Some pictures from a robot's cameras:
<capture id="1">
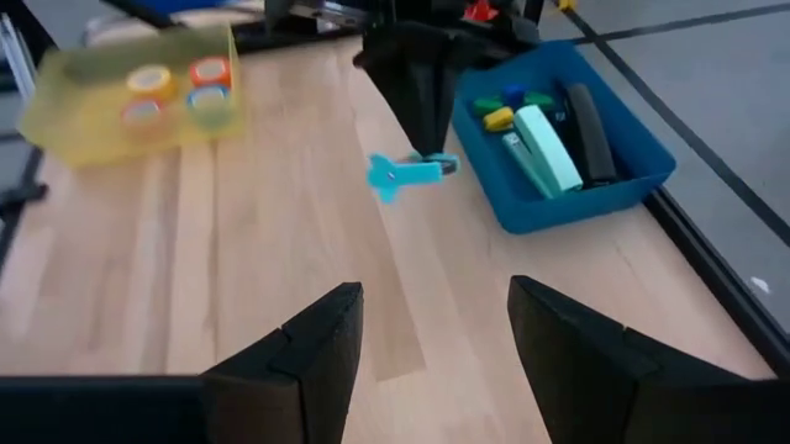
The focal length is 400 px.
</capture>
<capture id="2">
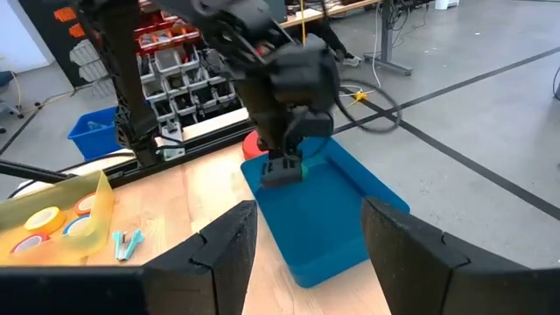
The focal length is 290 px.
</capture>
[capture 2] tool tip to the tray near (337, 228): 37.3cm
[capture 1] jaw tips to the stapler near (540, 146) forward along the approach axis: 36.0cm
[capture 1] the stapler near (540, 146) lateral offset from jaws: right: 15.3cm
